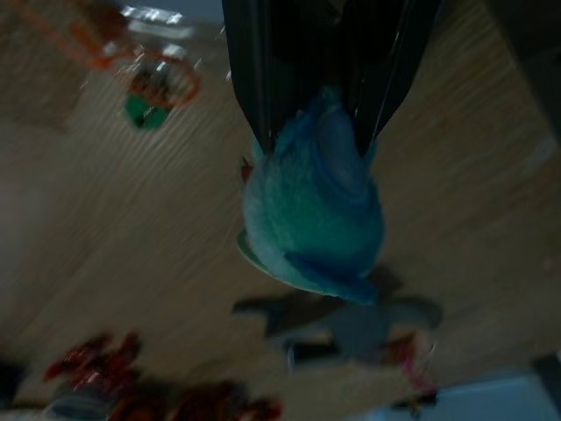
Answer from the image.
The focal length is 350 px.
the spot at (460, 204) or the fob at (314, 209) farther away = the spot at (460, 204)
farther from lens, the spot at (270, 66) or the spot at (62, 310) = the spot at (62, 310)
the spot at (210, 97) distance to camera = 0.202 m
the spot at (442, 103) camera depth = 0.196 m
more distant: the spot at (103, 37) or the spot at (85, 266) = the spot at (85, 266)
